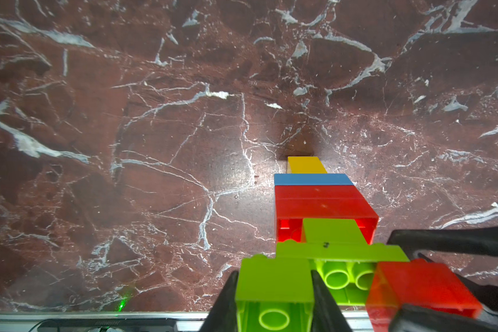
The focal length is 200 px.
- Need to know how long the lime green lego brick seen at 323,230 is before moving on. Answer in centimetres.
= 3.2
